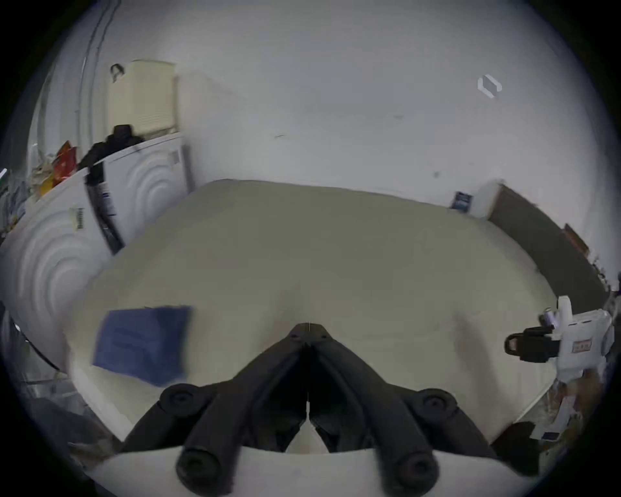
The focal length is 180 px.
1. how far away is the spot at pixel (288,218) from the camera in this shot
In millimetres, please. No need to be exact. Tell me briefly.
652 millimetres, roughly.
2. Please report the distance between the lens and the spot at pixel (329,169). In millimetres, please. No need to be exact. Answer in a sentence.
I'd say 994 millimetres.
3. Which is nearer to us in this shot, the spot at pixel (435,326) or the spot at pixel (228,132)? Answer in a sentence.
Pretty sure it's the spot at pixel (435,326).
4. Please report the distance between the lens and the spot at pixel (261,199). In millimetres, please. No need to be exact. Tell me briefly.
About 779 millimetres.
